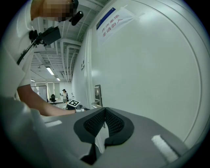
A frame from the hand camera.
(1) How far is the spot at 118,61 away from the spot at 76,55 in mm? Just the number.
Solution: 1842
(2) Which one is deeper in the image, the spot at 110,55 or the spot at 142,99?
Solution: spot at 110,55
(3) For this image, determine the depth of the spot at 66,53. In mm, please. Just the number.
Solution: 1117
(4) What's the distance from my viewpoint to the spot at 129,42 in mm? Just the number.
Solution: 153
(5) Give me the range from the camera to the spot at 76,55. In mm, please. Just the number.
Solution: 1423
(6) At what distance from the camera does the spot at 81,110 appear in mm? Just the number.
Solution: 265
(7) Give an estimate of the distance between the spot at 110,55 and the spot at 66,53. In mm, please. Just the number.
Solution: 1640
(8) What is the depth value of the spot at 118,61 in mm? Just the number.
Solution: 203
